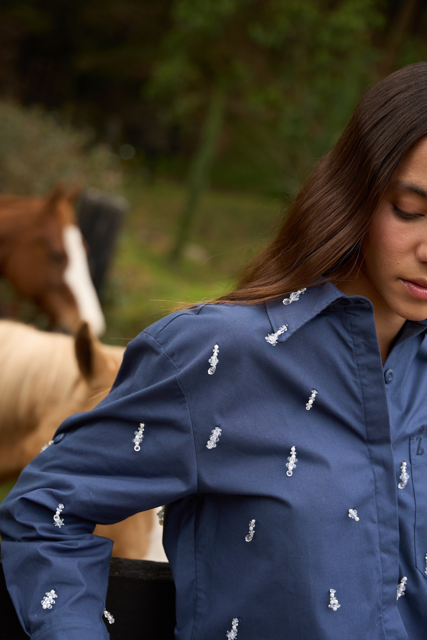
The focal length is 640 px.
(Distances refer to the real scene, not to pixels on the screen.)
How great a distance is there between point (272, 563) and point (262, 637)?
0.37 feet

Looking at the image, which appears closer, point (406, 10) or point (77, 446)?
point (77, 446)

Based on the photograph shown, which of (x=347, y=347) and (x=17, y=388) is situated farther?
(x=17, y=388)

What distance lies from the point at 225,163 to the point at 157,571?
67.1 ft

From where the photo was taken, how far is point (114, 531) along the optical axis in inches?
47.7

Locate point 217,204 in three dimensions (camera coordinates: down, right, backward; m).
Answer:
(-3.02, 0.10, -16.95)

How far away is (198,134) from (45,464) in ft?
67.6

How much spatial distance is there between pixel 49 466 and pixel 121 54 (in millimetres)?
18963

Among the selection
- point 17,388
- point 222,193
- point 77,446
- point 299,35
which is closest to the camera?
point 77,446

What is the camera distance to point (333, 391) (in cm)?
95

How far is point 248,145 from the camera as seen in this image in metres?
19.2

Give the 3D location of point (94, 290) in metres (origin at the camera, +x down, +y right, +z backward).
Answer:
(-0.18, -0.74, -3.97)

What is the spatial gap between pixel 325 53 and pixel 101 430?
10762 mm

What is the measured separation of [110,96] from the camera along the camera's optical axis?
19931 millimetres

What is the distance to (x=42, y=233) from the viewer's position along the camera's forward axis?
11.8ft

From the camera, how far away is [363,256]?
102cm

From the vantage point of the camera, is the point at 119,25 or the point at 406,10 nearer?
the point at 406,10

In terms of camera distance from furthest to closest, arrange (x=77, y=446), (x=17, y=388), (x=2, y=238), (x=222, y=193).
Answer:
(x=222, y=193) > (x=2, y=238) > (x=17, y=388) > (x=77, y=446)

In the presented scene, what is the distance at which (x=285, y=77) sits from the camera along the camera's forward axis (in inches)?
444

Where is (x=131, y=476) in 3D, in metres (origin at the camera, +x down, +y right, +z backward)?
(0.22, -0.12, -0.90)

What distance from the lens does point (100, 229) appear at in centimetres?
410

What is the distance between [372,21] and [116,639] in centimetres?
1091

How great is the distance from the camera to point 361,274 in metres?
1.05
